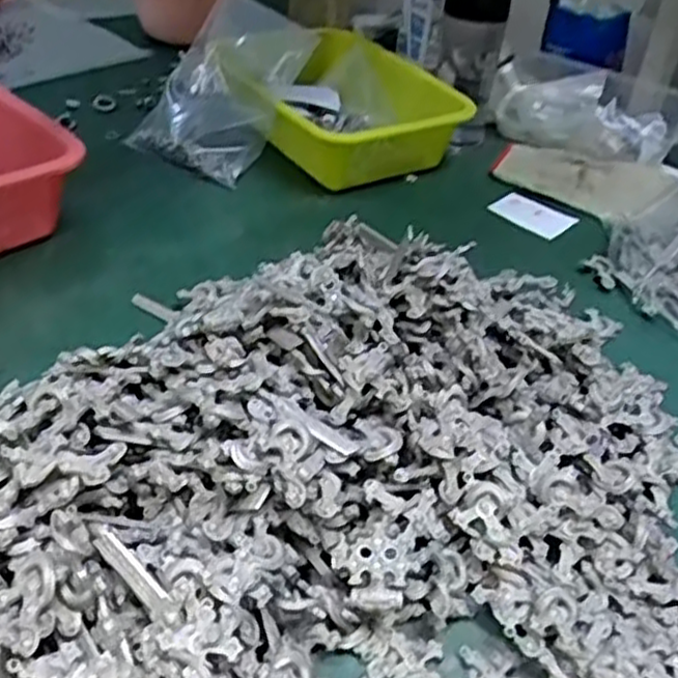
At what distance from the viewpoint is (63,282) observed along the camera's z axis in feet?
2.049

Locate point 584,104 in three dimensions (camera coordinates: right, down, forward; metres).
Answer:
(0.299, -0.286, 0.952)

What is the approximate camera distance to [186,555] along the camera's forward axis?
1.205ft

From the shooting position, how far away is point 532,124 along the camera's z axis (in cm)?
96.3

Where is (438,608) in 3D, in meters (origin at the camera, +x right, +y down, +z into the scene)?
(0.048, 0.131, 0.385)

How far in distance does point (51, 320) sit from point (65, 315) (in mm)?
11

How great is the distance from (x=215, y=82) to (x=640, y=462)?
0.578 metres

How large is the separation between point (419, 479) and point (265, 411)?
0.092 meters

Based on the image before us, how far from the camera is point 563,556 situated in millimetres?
414

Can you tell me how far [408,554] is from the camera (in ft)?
1.310

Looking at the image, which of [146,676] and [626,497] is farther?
[626,497]

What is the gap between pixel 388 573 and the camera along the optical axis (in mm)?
387

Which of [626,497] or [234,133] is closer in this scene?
[626,497]

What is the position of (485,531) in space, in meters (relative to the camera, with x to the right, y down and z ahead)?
(0.077, 0.101, 0.415)

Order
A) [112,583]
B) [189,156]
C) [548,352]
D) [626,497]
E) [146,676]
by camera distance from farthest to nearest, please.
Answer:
[189,156], [548,352], [626,497], [112,583], [146,676]

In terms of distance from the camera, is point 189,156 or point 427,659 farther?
point 189,156

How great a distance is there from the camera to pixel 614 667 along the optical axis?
0.373 meters

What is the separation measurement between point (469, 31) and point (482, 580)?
24.44 inches

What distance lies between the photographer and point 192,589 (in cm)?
35.8

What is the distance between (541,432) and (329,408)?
0.402 feet

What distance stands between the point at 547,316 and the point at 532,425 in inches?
4.09

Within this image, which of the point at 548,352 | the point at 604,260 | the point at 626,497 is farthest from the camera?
the point at 604,260

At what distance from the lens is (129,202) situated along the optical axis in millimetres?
745
